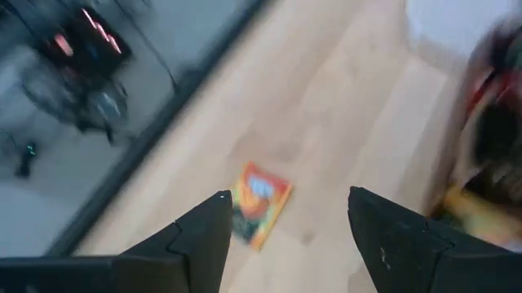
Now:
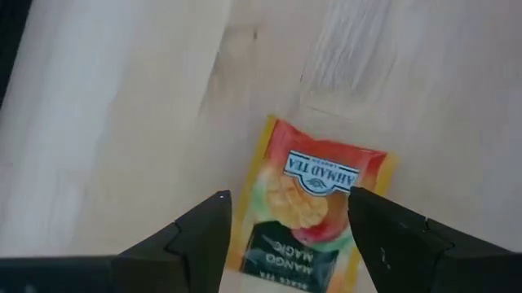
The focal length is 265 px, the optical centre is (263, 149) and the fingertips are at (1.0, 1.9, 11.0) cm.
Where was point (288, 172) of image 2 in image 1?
[248, 184]
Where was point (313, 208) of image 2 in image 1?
[254, 202]
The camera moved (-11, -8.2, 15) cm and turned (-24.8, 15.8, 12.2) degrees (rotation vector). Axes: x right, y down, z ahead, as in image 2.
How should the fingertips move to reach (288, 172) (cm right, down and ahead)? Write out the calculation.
In image 1: (248, 184)
Lens distortion: small
With the camera's turn undone = (248, 184) rotated by (24.8, -15.8, -12.2) degrees = (165, 77)
Disparity in x = 165 - 288 = -123 px
Pixels from centre = 165 - 263 = -98 px
Depth = (focal length · move right - pixels from centre · move ahead) / disparity = (265 · (-11) - (-98) · 15) / (-123) = (-2915 - (-1470)) / (-123) = -1445 / (-123) = 11.7 cm
Right of the camera = (x - centre x) · depth / focal length = (288 - 263) · 11.7 / 265 = 1.1 cm
Down from the camera = (y - centre y) · depth / focal length = (172 - 149) · 11.7 / 265 = 1.0 cm
From the fingertips = (right, down, depth) - fingertips = (1.1, 1.0, 11.7) - (1.0, 1.9, 11.0) = (0.1, -0.9, 0.7) cm
Would closing now pinch that exact spot? maybe
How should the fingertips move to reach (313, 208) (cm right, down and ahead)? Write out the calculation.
In image 1: (254, 202)
Lens distortion: small
With the camera's turn undone = (254, 202) rotated by (24.8, -15.8, -12.2) degrees = (177, 94)
Disparity in x = 177 - 313 = -136 px
Pixels from centre = 177 - 263 = -86 px
Depth = (focal length · move right - pixels from centre · move ahead) / disparity = (265 · (-11) - (-86) · 15) / (-136) = (-2915 - (-1290)) / (-136) = -1625 / (-136) = 11.9 cm
Right of the camera = (x - centre x) · depth / focal length = (313 - 263) · 11.9 / 265 = 2.2 cm
Down from the camera = (y - centre y) · depth / focal length = (208 - 149) · 11.9 / 265 = 2.6 cm
From the fingertips = (right, down, depth) - fingertips = (2.2, 2.6, 11.9) - (1.0, 1.9, 11.0) = (1.2, 0.7, 0.9) cm
Would closing now pinch that exact spot? maybe
